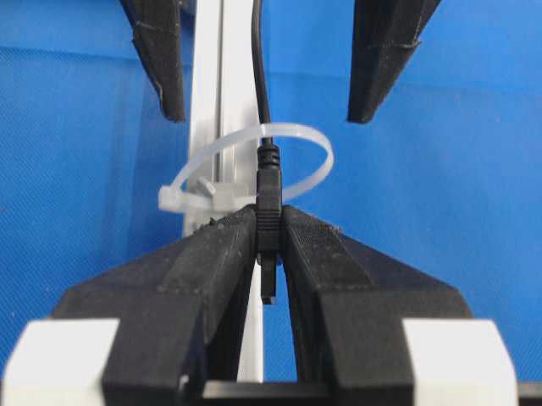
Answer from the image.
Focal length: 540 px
### Next: point (378, 353) or point (242, 202), which is closer to the camera? Use a full sentence.
Of point (378, 353) and point (242, 202), the shallower in depth is point (378, 353).

### What's the z-distance of point (452, 170) from the camera? (Unit: metres) Use a full sentence.
Along the camera's viewing axis, point (452, 170) is 0.264 meters out.

### 0.7 meters — is point (450, 101) closer than that to the camera? Return a boolean.
True

### Work out how far point (351, 151) is from the camera's viewpoint. (Unit: metres) Use a full sentence.
The image puts point (351, 151) at a depth of 0.260 meters.

### Point (351, 151) is how far from point (242, 202)? (Unit: metres) Use a full sentence.
Between point (242, 202) and point (351, 151), the distance is 0.083 meters.

